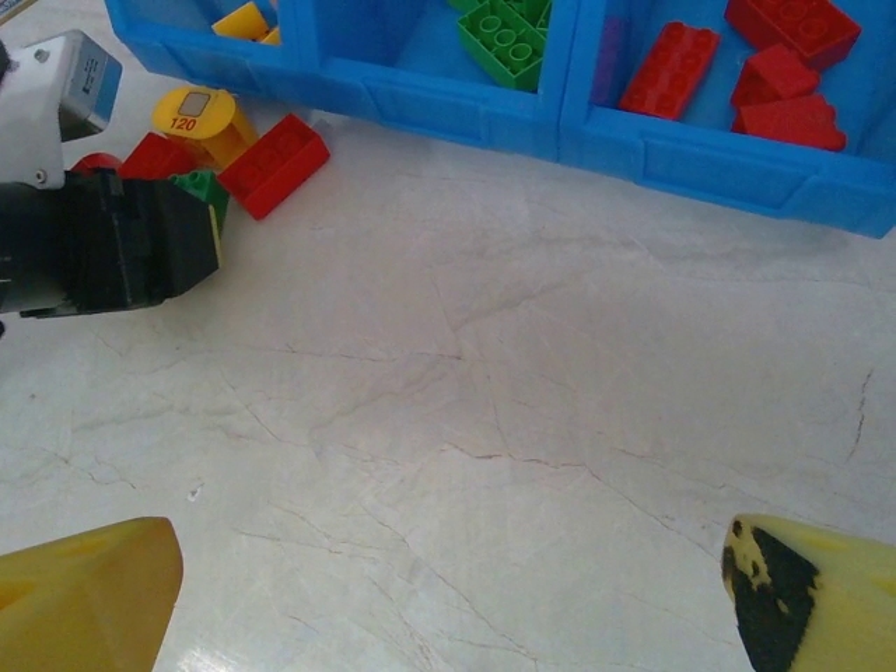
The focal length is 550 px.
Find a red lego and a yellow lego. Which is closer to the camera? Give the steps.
Red lego: pixel (664, 84), depth ≈ 29.8 cm
Yellow lego: pixel (200, 118), depth ≈ 35.1 cm
Compare the depths: 29.8 < 35.1
Answer: red lego
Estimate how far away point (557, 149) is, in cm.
28.4
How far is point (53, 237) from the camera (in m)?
0.236
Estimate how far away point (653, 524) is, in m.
0.245
